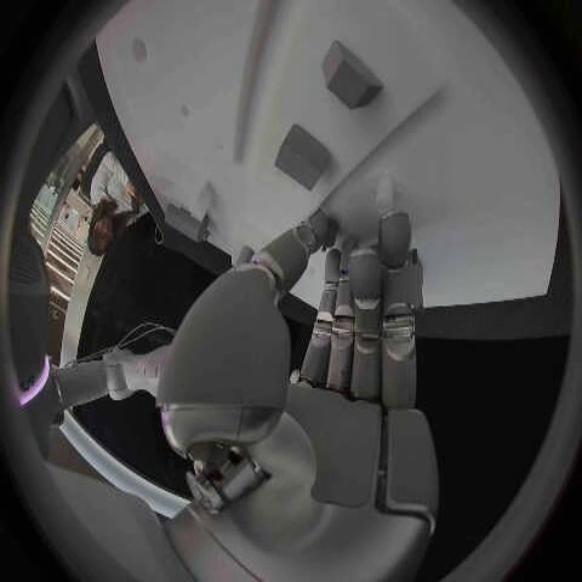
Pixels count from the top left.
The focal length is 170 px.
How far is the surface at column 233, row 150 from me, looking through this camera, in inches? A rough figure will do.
Approx. 3 inches
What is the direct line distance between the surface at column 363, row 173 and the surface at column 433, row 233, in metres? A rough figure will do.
Approx. 0.06 metres
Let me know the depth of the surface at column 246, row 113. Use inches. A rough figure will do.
Approx. 3 inches
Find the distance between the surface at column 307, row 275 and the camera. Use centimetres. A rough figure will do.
Approx. 23 centimetres
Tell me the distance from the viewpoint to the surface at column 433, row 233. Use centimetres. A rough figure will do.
Approx. 8 centimetres
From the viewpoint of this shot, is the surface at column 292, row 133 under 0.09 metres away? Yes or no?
Yes
